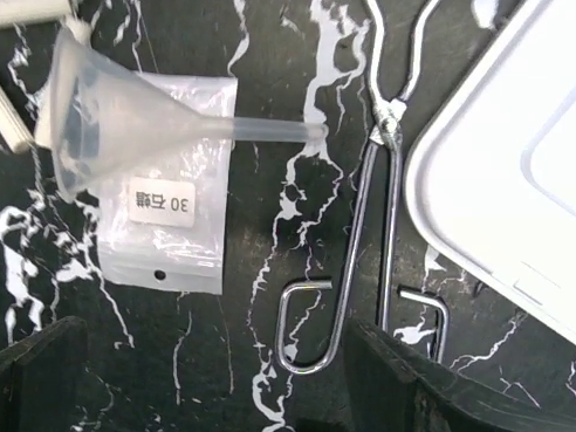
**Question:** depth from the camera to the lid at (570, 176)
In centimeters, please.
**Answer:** 18.6 cm

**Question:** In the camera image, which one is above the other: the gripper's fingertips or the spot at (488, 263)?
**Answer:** the spot at (488, 263)

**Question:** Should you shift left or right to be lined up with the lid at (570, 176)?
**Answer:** right

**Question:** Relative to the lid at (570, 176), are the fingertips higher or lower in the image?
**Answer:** lower

